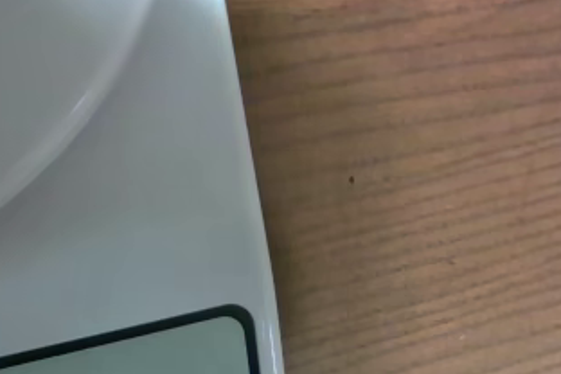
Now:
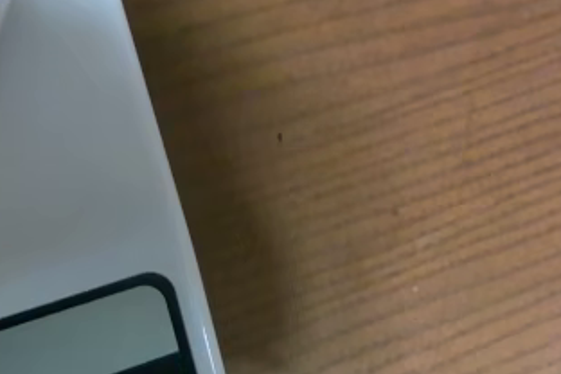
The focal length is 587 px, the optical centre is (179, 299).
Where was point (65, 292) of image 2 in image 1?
[153, 315]
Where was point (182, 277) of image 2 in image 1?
[260, 308]
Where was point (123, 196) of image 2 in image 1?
[216, 229]
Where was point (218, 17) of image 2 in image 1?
[305, 60]
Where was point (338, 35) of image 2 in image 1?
[415, 88]
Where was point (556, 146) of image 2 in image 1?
out of view
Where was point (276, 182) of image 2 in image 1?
[343, 223]
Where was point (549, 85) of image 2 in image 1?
out of view
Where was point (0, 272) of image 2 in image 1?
[95, 291]
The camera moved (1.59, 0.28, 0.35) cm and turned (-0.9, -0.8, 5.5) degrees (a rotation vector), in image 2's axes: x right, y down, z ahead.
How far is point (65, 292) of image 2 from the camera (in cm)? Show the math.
In image 1: (153, 315)
Lens distortion: small
Without the rotation = (153, 315) rotated by (0.9, 0.8, -5.5) degrees = (162, 308)
Disparity in x = 162 − 65 = 97 px
Pixels from centre = 162 − 179 = -17 px
Depth = (focal length × move right − pixels from centre × move ahead) / disparity = (587 × 1.59 − (-17) × 0.35) / 97 = (933.33 − (-5.95)) / 97 = 939.28 / 97 = 9.7 cm
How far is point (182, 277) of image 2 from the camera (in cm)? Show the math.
In image 1: (260, 308)
Lens distortion: small
Without the rotation = (260, 308) rotated by (0.9, 0.8, -5.5) degrees = (268, 291)
Disparity in x = 268 − 182 = 86 px
Pixels from centre = 268 − 179 = 89 px
Depth = (focal length × move right − pixels from centre × move ahead) / disparity = (587 × 1.59 − 89 × 0.35) / 86 = (933.33 − 31.15) / 86 = 902.18 / 86 = 10.5 cm
